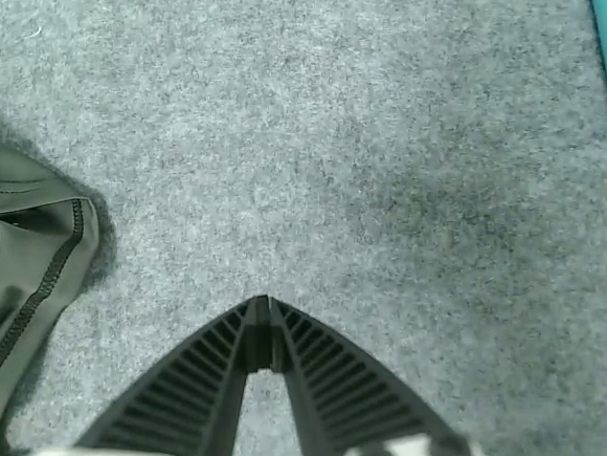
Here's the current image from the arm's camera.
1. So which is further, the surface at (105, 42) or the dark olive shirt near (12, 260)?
The surface at (105, 42).
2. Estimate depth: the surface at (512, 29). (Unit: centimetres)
24.8 cm.
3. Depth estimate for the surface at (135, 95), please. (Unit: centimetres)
26.5 cm.
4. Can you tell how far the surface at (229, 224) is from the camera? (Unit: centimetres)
24.9 cm.
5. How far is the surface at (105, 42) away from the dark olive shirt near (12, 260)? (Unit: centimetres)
13.3 cm.
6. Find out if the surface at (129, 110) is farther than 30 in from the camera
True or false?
False.
